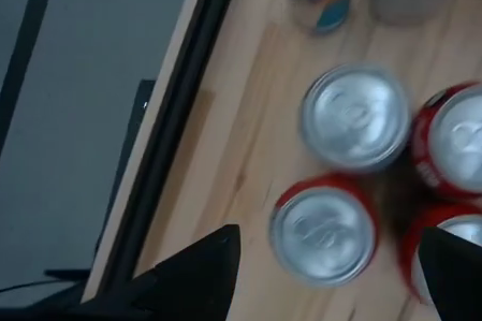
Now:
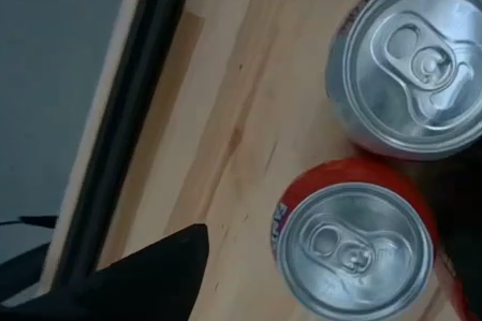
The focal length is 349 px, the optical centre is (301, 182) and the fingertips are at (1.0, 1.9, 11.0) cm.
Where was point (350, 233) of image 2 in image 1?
[320, 222]
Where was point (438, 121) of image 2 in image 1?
[368, 145]
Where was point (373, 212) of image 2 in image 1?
[332, 207]
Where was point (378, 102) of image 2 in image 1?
[330, 138]
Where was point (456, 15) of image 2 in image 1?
[368, 86]
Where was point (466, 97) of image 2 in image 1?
[382, 130]
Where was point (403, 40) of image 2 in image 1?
[338, 102]
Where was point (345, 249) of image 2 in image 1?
[317, 233]
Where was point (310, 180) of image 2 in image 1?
[293, 190]
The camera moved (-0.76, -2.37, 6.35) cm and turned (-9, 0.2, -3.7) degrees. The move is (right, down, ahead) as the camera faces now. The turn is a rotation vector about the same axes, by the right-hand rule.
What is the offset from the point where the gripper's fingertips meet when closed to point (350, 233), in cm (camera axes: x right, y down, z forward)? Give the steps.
In image 1: (320, 222)
Lens distortion: small
Without the rotation = (320, 222) rotated by (9, -0.2, 3.7) degrees = (318, 168)
Disparity in y = 168 - 233 = -65 px
Pixels from centre = 168 - 182 = -14 px
Depth = (focal length · move down - pixels from centre · move ahead) / disparity = (349 · (-2.37) - (-14) · 6.35) / (-65) = (-827.13 - (-88.9)) / (-65) = -738.23 / (-65) = 11.4 cm
Right of the camera = (x - centre x) · depth / focal length = (350 - 301) · 11.4 / 349 = 1.6 cm
Down from the camera = (y - centre y) · depth / focal length = (233 - 182) · 11.4 / 349 = 1.7 cm
Offset = (right, down, depth) - fingertips = (1.6, 1.7, 11.4) - (1.0, 1.9, 11.0) = (0.6, -0.2, 0.4) cm
Between the fingers? yes
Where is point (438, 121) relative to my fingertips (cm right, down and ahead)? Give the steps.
In image 1: (368, 145)
Lens distortion: small
Without the rotation = (368, 145) rotated by (9, -0.2, 3.7) degrees = (373, 93)
Disparity in x = 373 - 438 = -65 px
Pixels from centre = 373 - 301 = 72 px
Depth = (focal length · move right - pixels from centre · move ahead) / disparity = (349 · (-0.76) - 72 · 6.35) / (-65) = (-265.24 - 457.2) / (-65) = -722.44 / (-65) = 11.1 cm
Right of the camera = (x - centre x) · depth / focal length = (438 - 301) · 11.1 / 349 = 4.4 cm
Down from the camera = (y - centre y) · depth / focal length = (121 - 182) · 11.1 / 349 = -1.9 cm
Offset = (right, down, depth) - fingertips = (4.4, -1.9, 11.1) - (1.0, 1.9, 11.0) = (3.4, -3.8, 0.1) cm
Between the fingers? no
